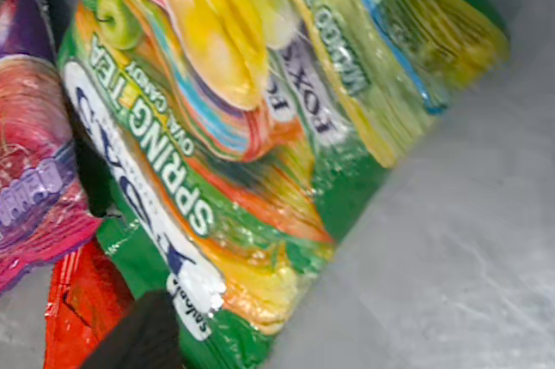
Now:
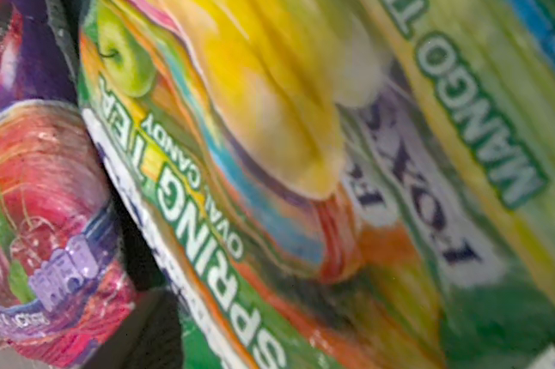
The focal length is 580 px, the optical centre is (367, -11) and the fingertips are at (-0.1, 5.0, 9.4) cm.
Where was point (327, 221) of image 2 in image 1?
[252, 123]
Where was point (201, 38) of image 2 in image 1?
[181, 10]
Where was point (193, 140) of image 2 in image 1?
[165, 78]
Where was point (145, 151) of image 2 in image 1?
[124, 87]
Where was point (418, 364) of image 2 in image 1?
[298, 202]
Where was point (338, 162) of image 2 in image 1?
[264, 84]
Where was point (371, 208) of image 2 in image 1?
[280, 110]
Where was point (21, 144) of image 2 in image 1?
[6, 88]
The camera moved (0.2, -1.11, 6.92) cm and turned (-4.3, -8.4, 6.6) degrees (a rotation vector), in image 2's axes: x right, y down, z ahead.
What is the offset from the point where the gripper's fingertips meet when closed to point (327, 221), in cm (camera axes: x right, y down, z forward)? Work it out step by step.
Match in image 1: (252, 123)
Lens distortion: small
Corrected for the turn = (252, 123) rotated by (4.3, 8.4, -6.6) degrees = (352, 83)
Disparity in y = 83 - 221 = -138 px
Pixels from centre = 83 - (-11) = 94 px
Depth = (focal length · move down - pixels from centre · move ahead) / disparity = (580 · (-1.11) - 94 · 6.92) / (-138) = (-643.8 - 650.48) / (-138) = -1294.28 / (-138) = 9.4 cm
Right of the camera ≈ -0.6 cm
Down from the camera ≈ 3.5 cm
From the fingertips = (right, down, depth) - fingertips = (-0.6, 3.5, 9.4) - (-0.1, 5.0, 9.4) = (-0.5, -1.5, 0.0) cm
If I closed now, would that point be between the fingertips? maybe
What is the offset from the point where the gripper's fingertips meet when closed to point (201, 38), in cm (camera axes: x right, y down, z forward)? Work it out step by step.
Match in image 1: (181, 10)
Lens distortion: small
Corrected for the turn = (181, 10) rotated by (4.3, 8.4, -6.6) degrees = (272, -18)
Disparity in x = 272 - 201 = 71 px
Pixels from centre = 272 - 367 = -95 px
Depth = (focal length · move right - pixels from centre · move ahead) / disparity = (580 · 0.2 - (-95) · 6.92) / 71 = (116 - (-657.4)) / 71 = 773.4 / 71 = 10.9 cm
Right of the camera = (x - centre x) · depth / focal length = (201 - 367) · 10.9 / 580 = -3.1 cm
Down from the camera = (y - centre y) · depth / focal length = (38 - (-11)) · 10.9 / 580 = 0.9 cm
From the fingertips = (right, down, depth) - fingertips = (-3.1, 0.9, 10.9) - (-0.1, 5.0, 9.4) = (-3.0, -4.1, 1.5) cm
If I closed now, would that point be between the fingertips? no
